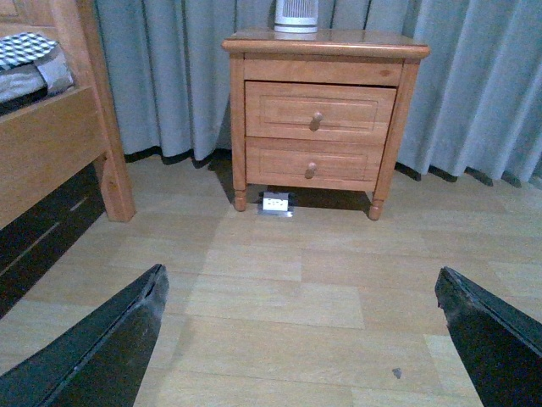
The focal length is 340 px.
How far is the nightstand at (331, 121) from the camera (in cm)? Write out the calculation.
True size ≈ 43.4 cm
Opposite edges: (231, 115), (403, 127)
Size in pixels = √((403 - 231)² + (127 - 115)²) = 172 px
Depth = focal length × true size / size in pixels = 340 × 43.4 / 172 = 85.8 cm
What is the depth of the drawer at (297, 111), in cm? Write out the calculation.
True size ≈ 36.9 cm
Opposite edges: (246, 108), (389, 117)
Size in pixels = √((389 - 246)² + (117 - 108)²) = 143 px
Depth = focal length × true size / size in pixels = 340 × 36.9 / 143 = 87.7 cm
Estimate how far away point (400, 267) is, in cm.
87.0
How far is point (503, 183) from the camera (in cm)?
127.8
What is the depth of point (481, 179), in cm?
130.6
